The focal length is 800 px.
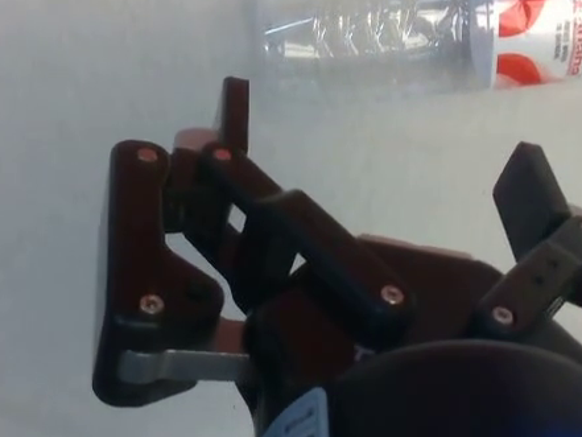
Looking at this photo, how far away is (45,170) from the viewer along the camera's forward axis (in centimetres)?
48.6

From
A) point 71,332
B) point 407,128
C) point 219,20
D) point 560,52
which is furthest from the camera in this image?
point 71,332

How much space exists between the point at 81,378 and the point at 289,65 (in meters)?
0.295

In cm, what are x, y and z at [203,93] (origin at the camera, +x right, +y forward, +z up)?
(-4.9, 45.5, 7.1)

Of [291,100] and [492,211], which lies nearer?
[291,100]

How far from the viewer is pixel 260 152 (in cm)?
47.7

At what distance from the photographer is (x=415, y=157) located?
1.573ft

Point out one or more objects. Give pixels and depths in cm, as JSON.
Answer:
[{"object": "bottle", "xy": [452, 8], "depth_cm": 42.6}]

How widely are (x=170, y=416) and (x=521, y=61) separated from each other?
0.387 m

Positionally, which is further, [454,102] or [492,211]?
[492,211]

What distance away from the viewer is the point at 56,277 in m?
0.536

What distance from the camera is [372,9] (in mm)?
426

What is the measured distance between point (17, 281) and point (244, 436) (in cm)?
21.7

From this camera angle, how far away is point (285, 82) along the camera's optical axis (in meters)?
0.450

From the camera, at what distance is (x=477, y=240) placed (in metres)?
0.515

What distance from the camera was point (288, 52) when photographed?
439 mm

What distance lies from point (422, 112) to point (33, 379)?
0.348m

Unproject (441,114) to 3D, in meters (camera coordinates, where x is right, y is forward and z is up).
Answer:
(0.086, 0.462, 0.060)
